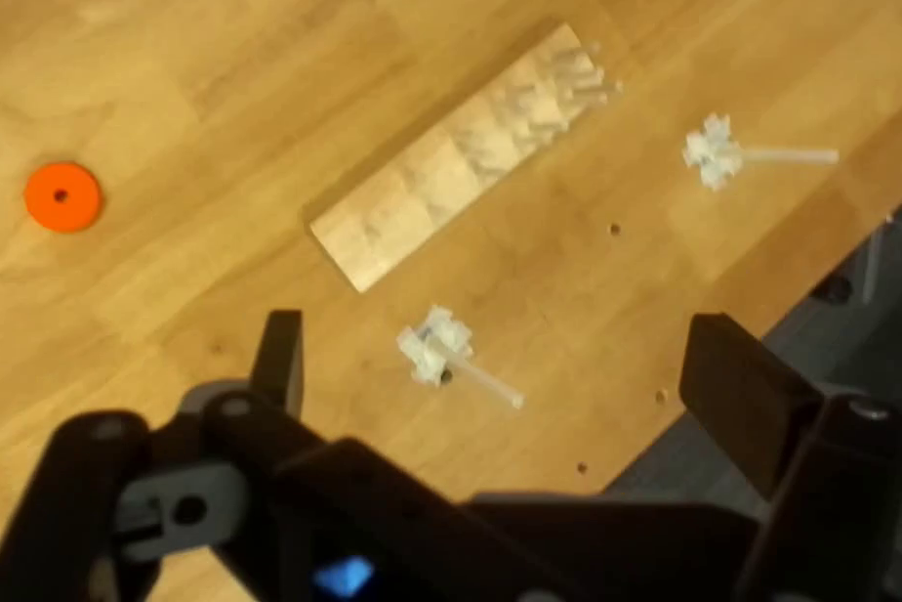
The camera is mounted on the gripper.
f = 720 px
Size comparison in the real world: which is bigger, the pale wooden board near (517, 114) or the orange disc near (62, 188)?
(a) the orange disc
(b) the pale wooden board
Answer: b
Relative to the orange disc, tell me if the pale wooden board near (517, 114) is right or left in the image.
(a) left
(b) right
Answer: b
